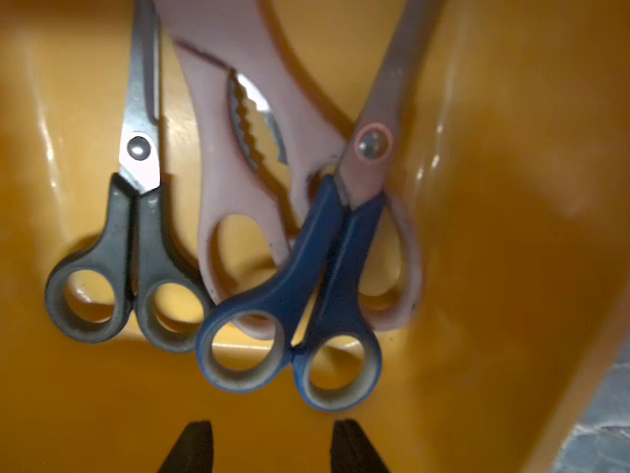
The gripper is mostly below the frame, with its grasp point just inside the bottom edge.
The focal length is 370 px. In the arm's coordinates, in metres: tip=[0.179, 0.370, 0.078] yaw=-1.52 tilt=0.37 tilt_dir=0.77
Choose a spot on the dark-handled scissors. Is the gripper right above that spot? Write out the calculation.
Dark-handled scissors: at (330, 250)
Where the gripper would land: (293, 374)
Error right in the image: about 0.011 m
Error up in the image: about 0.040 m
Image right, in the arm's axes = (cos(yaw), sin(yaw)) = (cos(-1.52), sin(-1.52)) = (0.051, -0.999)
Image up, in the arm's axes = (-sin(yaw), cos(yaw)) = (0.999, 0.051)
Move = error right * image right + error up * image up = 0.011 * (0.051, -0.999) + 0.040 * (0.999, 0.051) = (0.041, -0.009) m
New position = tip + move = (0.179, 0.370) + (0.041, -0.009) = (0.220, 0.361) m
Length of the move = sqrt(0.041^2 + (-0.009)^2) = 0.042 m
Lined up (within 0.02 m)? 0.042 >= 0.02, so no
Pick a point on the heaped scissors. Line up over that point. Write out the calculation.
Heaped scissors: at (137, 222)
Where the gripper would land: (293, 374)
Error right in the image: about -0.059 m
Error up in the image: about 0.046 m
Image right, in the arm's axes = (cos(yaw), sin(yaw)) = (cos(-1.52), sin(-1.52)) = (0.051, -0.999)
Image up, in the arm's axes = (-sin(yaw), cos(yaw)) = (0.999, 0.051)
Move = error right * image right + error up * image up = -0.059 * (0.051, -0.999) + 0.046 * (0.999, 0.051) = (0.043, 0.061) m
New position = tip + move = (0.179, 0.370) + (0.043, 0.061) = (0.222, 0.431) m
Length of the move = sqrt(0.043^2 + 0.061^2) = 0.075 m
Lined up before the move (within 0.02 m)? 0.075 >= 0.02, so no
